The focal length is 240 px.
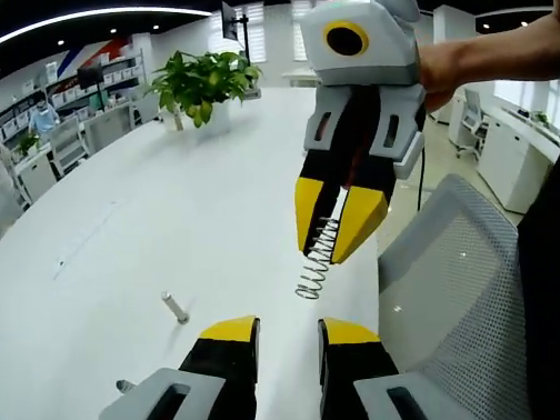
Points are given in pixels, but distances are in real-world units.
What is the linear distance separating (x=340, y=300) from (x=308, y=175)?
192 millimetres

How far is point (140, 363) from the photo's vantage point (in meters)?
0.203

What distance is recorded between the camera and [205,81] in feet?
2.076

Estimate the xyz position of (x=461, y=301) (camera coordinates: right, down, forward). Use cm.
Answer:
(19.6, 10.1, 18.5)

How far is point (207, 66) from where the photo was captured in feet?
2.033

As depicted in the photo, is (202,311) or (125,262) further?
(125,262)

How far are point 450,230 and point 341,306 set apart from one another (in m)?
0.162

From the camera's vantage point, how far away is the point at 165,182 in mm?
550

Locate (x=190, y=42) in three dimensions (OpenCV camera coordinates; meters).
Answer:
(-2.508, -4.532, 4.876)

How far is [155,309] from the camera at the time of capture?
271 millimetres

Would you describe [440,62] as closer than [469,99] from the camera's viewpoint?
Yes

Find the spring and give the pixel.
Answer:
(312, 273)

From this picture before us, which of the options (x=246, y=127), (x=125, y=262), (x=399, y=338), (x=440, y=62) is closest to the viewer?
(x=440, y=62)

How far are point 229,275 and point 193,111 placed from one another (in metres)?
0.583

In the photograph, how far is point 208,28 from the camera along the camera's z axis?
459.6cm

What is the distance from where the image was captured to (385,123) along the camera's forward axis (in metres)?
0.133

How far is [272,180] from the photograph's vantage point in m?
0.519

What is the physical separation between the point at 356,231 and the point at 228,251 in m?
0.265
